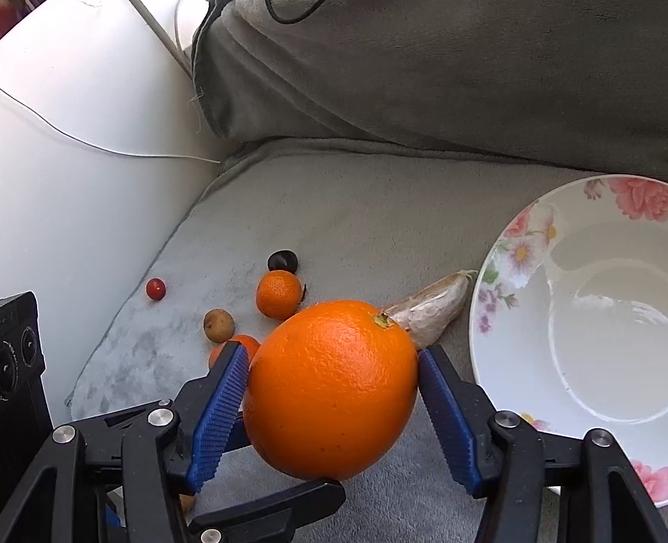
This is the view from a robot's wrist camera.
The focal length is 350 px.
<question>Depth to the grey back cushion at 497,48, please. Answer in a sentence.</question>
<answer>The grey back cushion at 497,48 appears at a camera distance of 16.1 centimetres.</answer>
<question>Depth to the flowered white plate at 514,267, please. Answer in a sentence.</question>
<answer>The flowered white plate at 514,267 appears at a camera distance of 16.7 centimetres.</answer>
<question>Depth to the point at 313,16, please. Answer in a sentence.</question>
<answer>The point at 313,16 appears at a camera distance of 19.6 centimetres.</answer>
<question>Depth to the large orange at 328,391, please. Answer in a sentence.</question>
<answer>The large orange at 328,391 appears at a camera distance of 10.2 centimetres.</answer>
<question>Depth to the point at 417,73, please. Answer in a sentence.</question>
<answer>The point at 417,73 appears at a camera distance of 21.7 centimetres.</answer>
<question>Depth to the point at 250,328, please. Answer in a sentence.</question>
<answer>The point at 250,328 appears at a camera distance of 27.0 centimetres.</answer>
